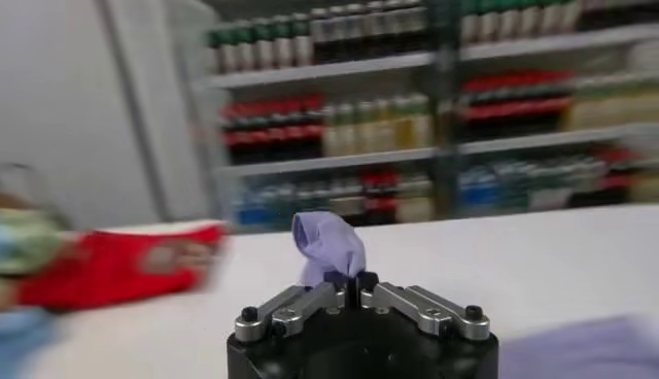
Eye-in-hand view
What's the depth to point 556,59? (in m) 1.549 meters
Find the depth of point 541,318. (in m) 0.389 meters
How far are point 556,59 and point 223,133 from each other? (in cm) 153.4 centimeters
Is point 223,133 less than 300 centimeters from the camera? yes
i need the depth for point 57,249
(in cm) 53.4 centimeters
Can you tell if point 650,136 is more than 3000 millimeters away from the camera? no
